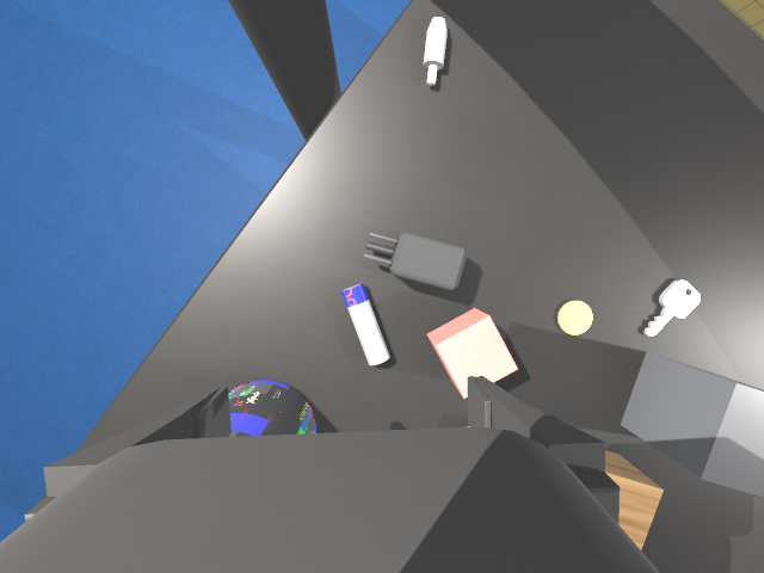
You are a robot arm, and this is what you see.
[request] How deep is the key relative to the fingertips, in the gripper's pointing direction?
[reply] Still 0.129 m.
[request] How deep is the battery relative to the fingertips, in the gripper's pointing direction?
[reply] Still 0.116 m.
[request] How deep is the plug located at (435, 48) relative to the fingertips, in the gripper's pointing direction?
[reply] Still 0.124 m.
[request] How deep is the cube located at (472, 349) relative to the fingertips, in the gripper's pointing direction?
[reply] Still 0.095 m.
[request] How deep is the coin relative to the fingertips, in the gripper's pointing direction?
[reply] Still 0.130 m.
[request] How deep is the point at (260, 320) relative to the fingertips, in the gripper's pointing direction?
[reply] Still 0.130 m.
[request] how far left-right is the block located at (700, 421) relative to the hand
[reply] 0.181 m to the right, approximately.
